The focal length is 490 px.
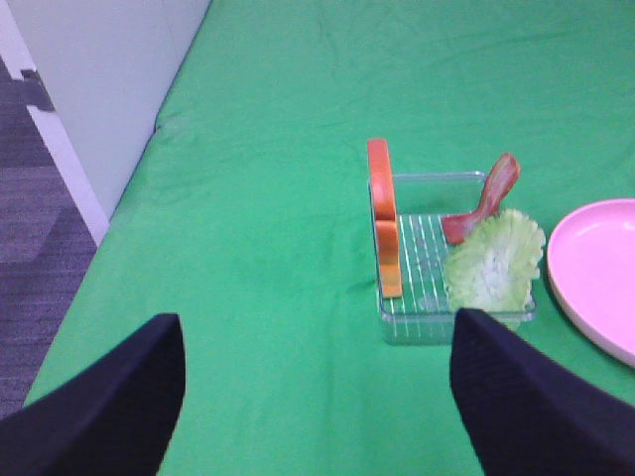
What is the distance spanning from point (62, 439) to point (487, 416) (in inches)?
3.06

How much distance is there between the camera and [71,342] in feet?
1.558

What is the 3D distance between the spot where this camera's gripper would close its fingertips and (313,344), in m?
0.349

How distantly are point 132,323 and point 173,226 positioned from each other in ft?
0.448

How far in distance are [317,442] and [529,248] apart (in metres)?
0.248

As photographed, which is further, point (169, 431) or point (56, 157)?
point (56, 157)

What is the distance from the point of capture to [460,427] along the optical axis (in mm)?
396

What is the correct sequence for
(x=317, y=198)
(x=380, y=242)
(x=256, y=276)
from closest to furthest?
(x=380, y=242) < (x=256, y=276) < (x=317, y=198)

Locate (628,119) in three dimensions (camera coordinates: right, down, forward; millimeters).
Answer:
(442, -137, 698)

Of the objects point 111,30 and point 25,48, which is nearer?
point 25,48

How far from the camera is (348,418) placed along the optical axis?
0.406 meters

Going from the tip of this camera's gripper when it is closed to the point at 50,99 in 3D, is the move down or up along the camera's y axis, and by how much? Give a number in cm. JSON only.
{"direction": "up", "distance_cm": 14.8}

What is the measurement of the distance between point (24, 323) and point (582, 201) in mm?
1282

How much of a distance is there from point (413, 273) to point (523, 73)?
479mm

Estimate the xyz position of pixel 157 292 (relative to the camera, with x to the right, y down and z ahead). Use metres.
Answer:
(-0.165, 0.079, 0.514)

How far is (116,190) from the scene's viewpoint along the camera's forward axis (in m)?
0.622

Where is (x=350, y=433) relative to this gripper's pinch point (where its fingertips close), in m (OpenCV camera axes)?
(0.029, 0.144, 0.277)

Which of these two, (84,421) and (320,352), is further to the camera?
(320,352)

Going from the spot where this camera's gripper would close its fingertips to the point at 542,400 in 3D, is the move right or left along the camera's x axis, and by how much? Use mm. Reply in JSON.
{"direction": "right", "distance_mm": 36}

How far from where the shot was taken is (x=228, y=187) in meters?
0.632

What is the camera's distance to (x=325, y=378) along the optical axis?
0.433 meters

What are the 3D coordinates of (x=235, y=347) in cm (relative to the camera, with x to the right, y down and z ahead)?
(-7.5, 12.3, 46.0)

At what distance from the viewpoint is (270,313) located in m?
0.486

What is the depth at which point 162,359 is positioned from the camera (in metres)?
0.103

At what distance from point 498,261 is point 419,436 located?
182 millimetres

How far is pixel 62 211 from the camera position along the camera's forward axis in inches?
61.32

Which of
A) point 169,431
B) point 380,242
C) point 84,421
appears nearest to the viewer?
point 84,421
